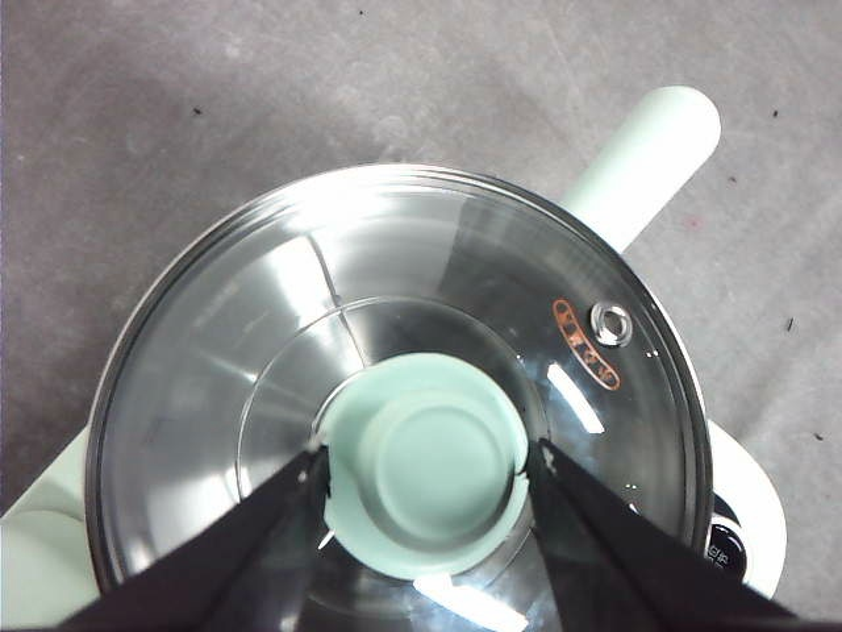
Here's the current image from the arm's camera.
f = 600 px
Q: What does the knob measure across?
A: 0.038 m
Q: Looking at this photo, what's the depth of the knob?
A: 0.105 m
